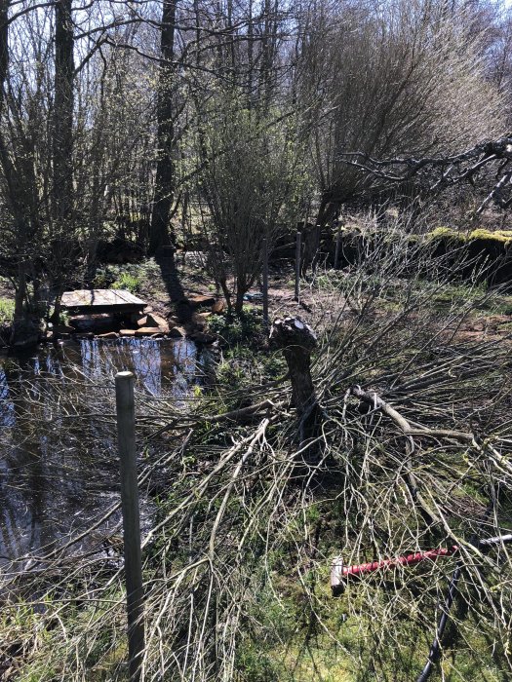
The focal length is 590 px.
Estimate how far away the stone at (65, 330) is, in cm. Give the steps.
Endpoints: (51, 328), (75, 331)
True span: about 37.2 cm
Span in pixels = sqrt((75 - 51)^2 + (331 - 328)^2) = 24 px
Distance from the camera = focal length * true span / span in pixels = 590 * 37.2 / 24 = 914.5 cm
